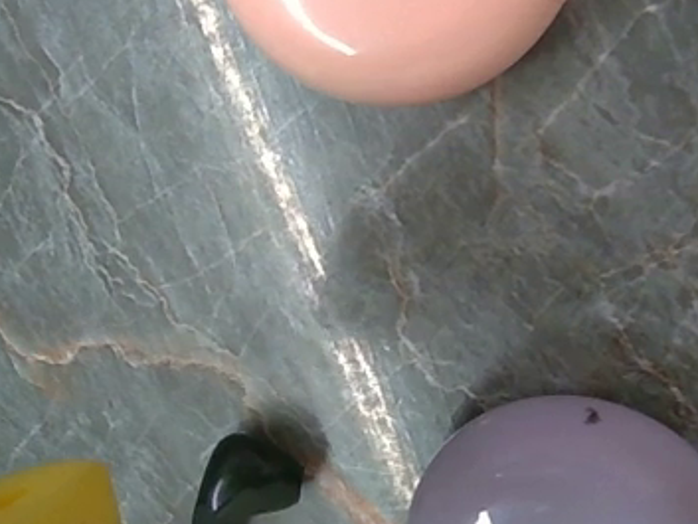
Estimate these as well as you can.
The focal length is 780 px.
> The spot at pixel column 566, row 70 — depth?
Its depth is about 103 millimeters.
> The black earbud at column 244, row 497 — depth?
Its depth is about 133 millimeters.
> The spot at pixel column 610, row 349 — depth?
Its depth is about 112 millimeters.
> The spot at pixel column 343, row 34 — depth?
Its depth is about 95 millimeters.
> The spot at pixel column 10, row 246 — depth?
Its depth is about 148 millimeters.
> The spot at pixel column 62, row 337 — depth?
Its depth is about 149 millimeters.
